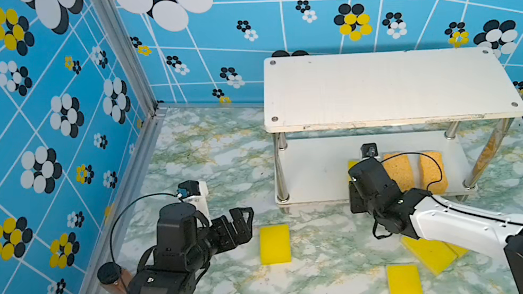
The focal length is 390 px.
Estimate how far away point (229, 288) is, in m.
0.88
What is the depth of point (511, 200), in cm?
101.0
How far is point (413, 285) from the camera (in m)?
0.88
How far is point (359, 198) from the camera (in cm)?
84.3
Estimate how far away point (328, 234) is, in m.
0.96
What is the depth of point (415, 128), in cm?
117.1
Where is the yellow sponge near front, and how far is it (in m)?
(405, 282), 0.895 m
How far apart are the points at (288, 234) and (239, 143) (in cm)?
33.0
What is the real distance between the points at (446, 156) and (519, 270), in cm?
56.5
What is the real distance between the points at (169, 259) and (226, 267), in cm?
32.0
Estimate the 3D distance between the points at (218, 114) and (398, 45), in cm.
57.8
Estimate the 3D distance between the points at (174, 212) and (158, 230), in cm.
3.7
